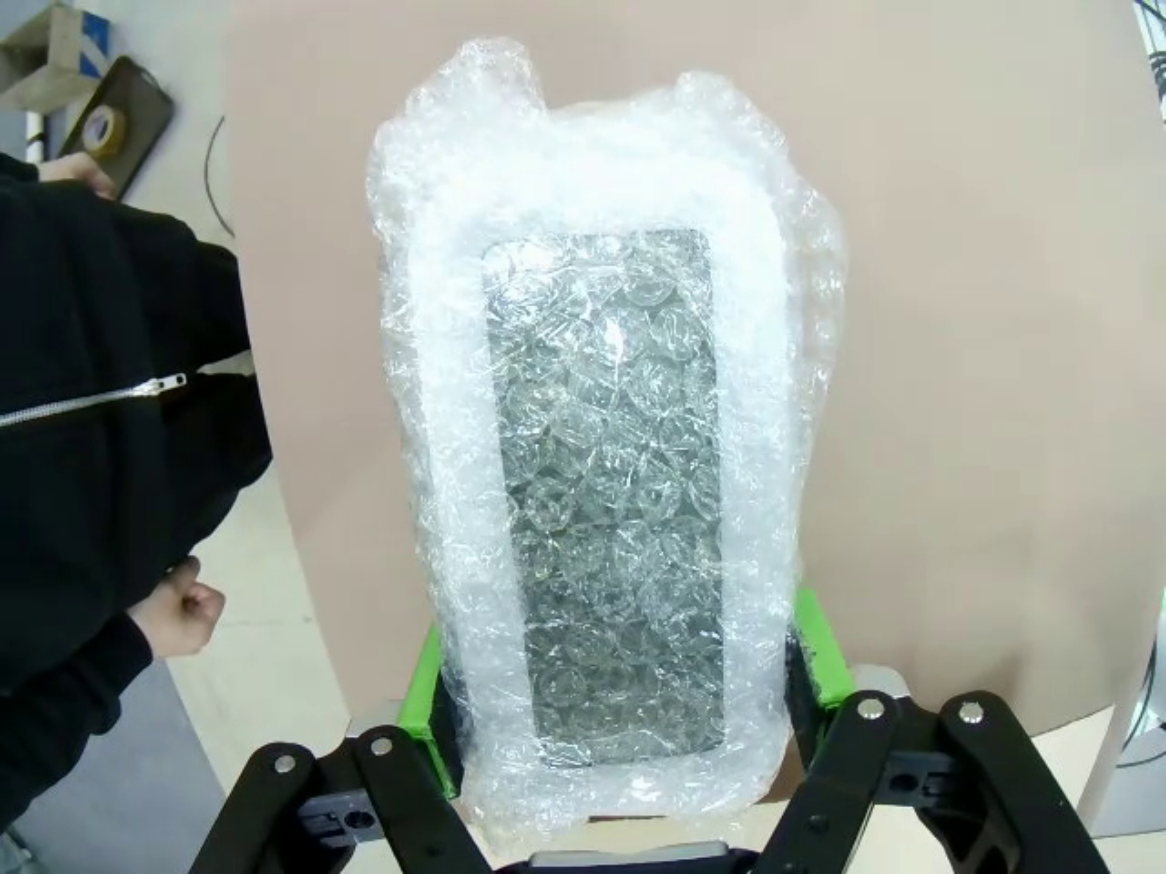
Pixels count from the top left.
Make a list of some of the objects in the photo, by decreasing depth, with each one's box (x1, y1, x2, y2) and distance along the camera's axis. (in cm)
1. yellow tape roll: [82, 104, 126, 157]; 112.5 cm
2. black tray: [58, 56, 175, 200]; 112.3 cm

